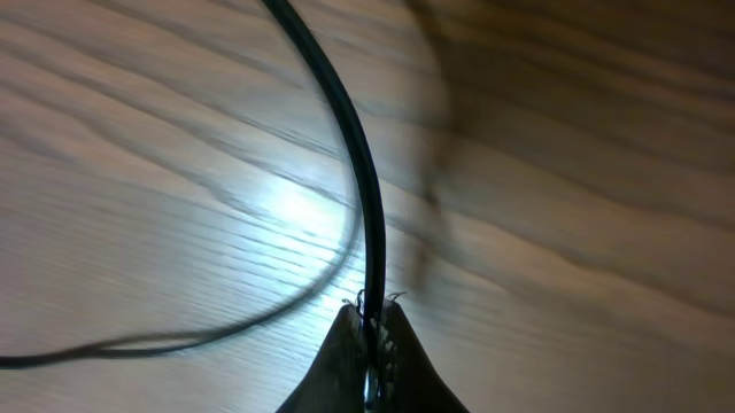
Looking at this photo, is the spot at pixel (179, 351) farther from the camera than the spot at pixel (447, 267)? Answer in JSON. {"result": true}
Looking at this photo, is the spot at pixel (694, 82) farther from the camera than the spot at pixel (217, 260)? Answer in JSON. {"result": false}
Estimate depth: the spot at pixel (114, 133). [inches] A rough figure will do. Answer in JSON. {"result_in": 5}
What is the distance between the camera and the spot at pixel (156, 174) in inches? A rough figure will do. Answer in JSON. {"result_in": 6}
What's the distance from my viewpoint to the spot at pixel (446, 311) in inches? A rough figure will do. Answer in JSON. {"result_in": 6}
In three-dimensional space, how far apart are the spot at pixel (694, 82) and the spot at pixel (114, 133) in inches? A rough figure will do. Answer in JSON. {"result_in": 7}
